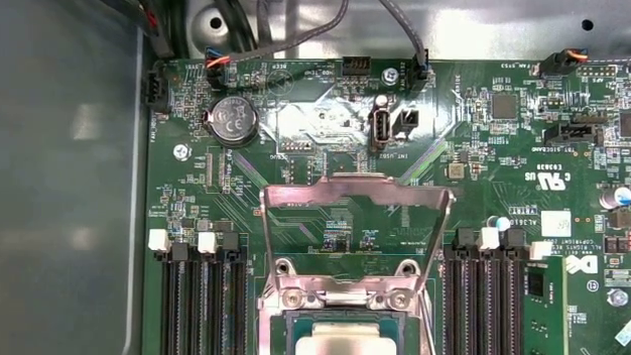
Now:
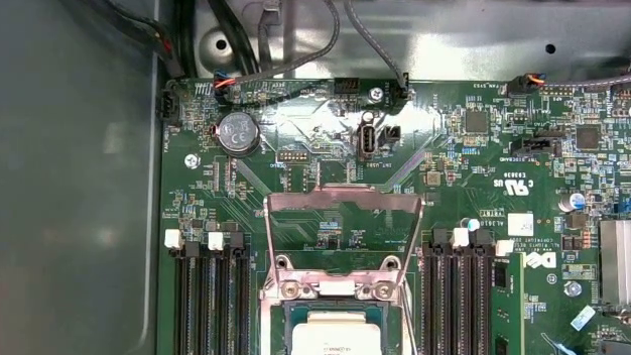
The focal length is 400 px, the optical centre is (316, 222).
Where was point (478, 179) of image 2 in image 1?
[507, 171]
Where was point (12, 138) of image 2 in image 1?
out of view
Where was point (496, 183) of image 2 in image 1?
[527, 176]
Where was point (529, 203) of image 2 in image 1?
[566, 199]
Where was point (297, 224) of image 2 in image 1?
[301, 223]
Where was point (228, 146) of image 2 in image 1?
[222, 135]
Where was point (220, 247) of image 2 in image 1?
[212, 249]
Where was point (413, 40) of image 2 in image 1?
[431, 17]
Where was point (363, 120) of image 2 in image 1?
[376, 104]
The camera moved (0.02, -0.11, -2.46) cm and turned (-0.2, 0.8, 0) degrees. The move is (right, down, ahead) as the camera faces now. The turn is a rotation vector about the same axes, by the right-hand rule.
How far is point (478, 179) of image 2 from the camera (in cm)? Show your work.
In image 1: (507, 171)
Lens distortion: small
Corrected for the turn = (507, 171) rotated by (0.2, -0.8, 0) degrees = (500, 170)
Parallax in x = 500 - 478 = 22 px
Pixels from centre = 500 - 316 = 184 px
Depth = (focal length * move right - pixels from centre * move ahead) / parallax = (400 * 0.02 - 184 * (-2.46)) / 22 = (8 - (-452.64)) / 22 = 460.64 / 22 = 20.9 cm
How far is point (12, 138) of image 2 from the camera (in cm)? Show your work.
In image 1: out of view, so can't triangulate
Estimated depth: about 10.8 cm
